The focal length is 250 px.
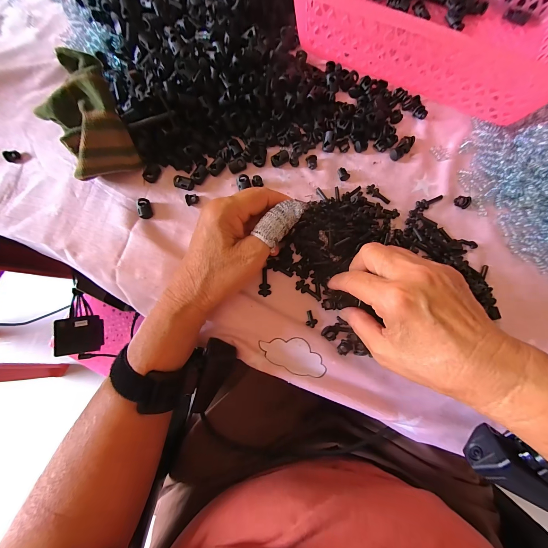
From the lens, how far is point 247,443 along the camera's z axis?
0.276 metres

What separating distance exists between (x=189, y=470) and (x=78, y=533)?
0.104m

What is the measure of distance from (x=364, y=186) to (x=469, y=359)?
0.193 m

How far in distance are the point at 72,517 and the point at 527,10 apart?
2.208 feet

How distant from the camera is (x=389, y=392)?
0.240 meters

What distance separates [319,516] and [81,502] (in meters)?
0.177

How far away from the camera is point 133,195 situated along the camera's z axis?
0.277 metres

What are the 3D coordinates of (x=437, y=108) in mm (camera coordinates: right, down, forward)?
(189, -191, 286)

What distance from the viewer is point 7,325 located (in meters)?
0.533

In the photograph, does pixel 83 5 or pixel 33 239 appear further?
pixel 83 5

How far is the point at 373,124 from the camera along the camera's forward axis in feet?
0.889

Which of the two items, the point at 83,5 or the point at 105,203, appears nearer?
the point at 105,203

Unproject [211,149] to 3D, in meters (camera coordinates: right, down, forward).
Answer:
(-0.070, -0.140, 0.280)

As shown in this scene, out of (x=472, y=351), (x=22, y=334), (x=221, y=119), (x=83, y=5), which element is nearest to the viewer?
(x=472, y=351)

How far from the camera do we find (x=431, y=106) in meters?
0.288

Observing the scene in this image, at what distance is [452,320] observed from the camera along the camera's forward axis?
16.4cm

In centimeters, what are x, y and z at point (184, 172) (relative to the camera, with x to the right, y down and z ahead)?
(-10.1, -11.4, 28.0)

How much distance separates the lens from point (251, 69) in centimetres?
26.4

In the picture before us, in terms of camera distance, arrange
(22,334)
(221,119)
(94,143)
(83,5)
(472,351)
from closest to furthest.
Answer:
(472,351) < (94,143) < (221,119) < (83,5) < (22,334)

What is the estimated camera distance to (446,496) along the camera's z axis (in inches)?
9.93

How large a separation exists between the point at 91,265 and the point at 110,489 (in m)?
0.203

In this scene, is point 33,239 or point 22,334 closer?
point 33,239

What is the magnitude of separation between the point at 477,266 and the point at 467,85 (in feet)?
0.589
